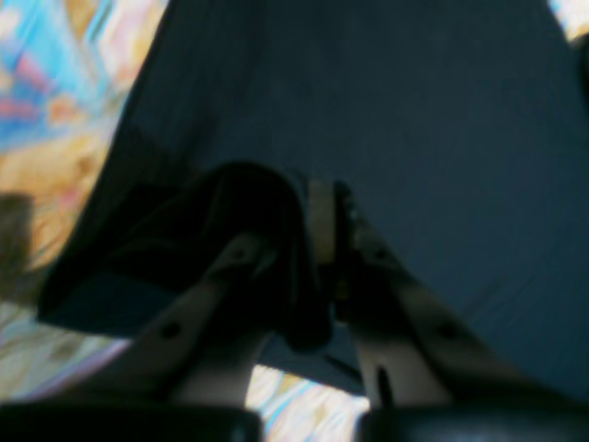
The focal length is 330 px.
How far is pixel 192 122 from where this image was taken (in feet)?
0.53

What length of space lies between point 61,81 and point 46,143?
2.5 cm

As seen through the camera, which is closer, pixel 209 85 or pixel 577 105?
pixel 209 85

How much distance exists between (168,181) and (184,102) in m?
0.04

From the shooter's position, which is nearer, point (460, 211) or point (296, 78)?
point (296, 78)

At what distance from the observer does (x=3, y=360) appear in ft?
0.44

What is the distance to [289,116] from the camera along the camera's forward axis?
0.611 ft

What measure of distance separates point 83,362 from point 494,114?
33.4 cm

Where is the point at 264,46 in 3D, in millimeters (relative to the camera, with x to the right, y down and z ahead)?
(-15, -90, 174)

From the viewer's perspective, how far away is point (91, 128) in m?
0.14

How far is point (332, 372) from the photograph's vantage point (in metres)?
0.22

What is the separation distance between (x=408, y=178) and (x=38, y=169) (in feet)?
0.68

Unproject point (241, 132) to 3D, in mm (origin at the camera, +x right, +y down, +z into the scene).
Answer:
(-27, -45, 174)

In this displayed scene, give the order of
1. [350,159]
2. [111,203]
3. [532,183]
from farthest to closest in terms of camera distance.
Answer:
[532,183] > [350,159] > [111,203]

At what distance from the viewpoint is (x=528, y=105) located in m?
0.31

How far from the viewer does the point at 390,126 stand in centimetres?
22.4

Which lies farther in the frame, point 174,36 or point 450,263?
point 450,263

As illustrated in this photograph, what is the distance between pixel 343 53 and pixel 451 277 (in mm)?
183

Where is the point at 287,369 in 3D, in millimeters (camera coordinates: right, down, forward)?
(-4, 91, 204)

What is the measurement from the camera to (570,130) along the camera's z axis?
0.35 meters

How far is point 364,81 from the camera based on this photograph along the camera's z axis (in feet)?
0.69

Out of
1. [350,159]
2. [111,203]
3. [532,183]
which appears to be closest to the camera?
[111,203]

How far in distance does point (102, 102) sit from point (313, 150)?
0.345 ft
